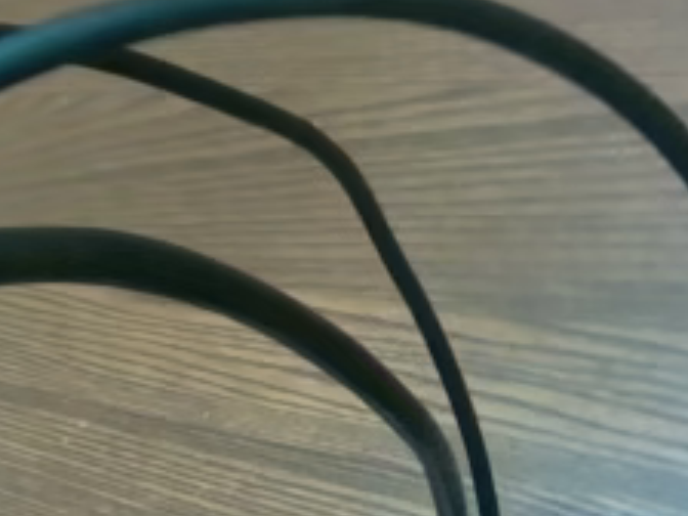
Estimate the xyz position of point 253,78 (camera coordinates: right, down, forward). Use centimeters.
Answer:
(-5.1, -9.6, 55.1)

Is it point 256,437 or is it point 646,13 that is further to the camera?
point 646,13

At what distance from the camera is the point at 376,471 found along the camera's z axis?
39.4cm

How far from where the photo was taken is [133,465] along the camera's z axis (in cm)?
43.2

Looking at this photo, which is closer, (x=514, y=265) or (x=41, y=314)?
(x=514, y=265)

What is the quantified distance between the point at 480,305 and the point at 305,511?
111 millimetres

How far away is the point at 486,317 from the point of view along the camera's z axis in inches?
16.53

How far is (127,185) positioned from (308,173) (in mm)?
107

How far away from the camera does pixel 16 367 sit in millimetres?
489

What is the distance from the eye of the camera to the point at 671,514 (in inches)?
13.90

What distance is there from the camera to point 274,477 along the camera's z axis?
0.406m

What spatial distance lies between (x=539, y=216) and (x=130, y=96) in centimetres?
25.9

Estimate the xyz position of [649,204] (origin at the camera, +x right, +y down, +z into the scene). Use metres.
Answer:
(0.118, -0.019, 0.427)

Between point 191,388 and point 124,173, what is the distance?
0.155 m

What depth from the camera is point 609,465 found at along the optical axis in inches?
14.55

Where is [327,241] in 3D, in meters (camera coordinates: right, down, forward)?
(-0.009, -0.007, 0.471)

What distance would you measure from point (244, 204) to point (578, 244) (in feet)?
0.531

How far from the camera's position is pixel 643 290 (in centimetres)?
40.6

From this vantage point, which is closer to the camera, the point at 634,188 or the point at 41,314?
the point at 634,188

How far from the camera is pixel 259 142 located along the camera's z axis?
20.57 inches
